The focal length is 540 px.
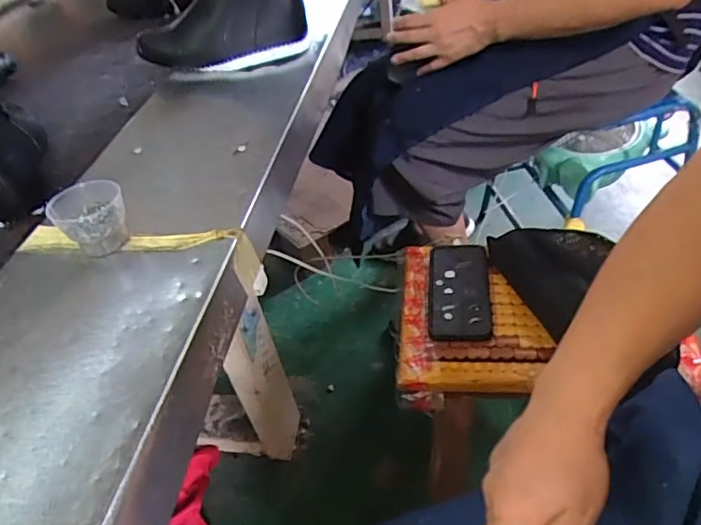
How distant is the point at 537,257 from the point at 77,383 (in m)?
0.53

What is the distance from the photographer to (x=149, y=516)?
0.34m

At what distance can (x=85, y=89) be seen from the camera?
2.874 feet

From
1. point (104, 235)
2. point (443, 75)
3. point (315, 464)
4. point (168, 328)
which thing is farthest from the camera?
point (315, 464)

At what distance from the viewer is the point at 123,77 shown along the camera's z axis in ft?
2.91

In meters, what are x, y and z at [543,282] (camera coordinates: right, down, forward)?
(0.233, 0.024, 0.651)

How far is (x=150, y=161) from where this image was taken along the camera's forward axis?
63.2 cm

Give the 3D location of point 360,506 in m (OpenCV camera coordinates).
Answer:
(0.018, 0.460, 1.014)

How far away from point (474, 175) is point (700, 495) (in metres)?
0.70

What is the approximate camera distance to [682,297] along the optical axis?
372 millimetres

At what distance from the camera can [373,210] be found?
1.04m

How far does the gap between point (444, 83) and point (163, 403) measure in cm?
74.7

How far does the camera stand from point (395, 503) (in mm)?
1006

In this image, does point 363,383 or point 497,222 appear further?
point 497,222

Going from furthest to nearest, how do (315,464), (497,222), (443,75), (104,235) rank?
(497,222), (315,464), (443,75), (104,235)

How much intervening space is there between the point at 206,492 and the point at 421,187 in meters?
0.70

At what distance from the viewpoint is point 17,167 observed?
0.61 metres

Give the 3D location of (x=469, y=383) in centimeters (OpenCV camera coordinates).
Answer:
(14.1, 14.4, 63.7)

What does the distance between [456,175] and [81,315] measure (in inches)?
27.57

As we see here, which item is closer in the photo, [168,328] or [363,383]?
[168,328]

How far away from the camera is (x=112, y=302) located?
44.8 centimetres

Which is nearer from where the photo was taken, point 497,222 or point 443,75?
point 443,75

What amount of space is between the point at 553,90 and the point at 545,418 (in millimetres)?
661
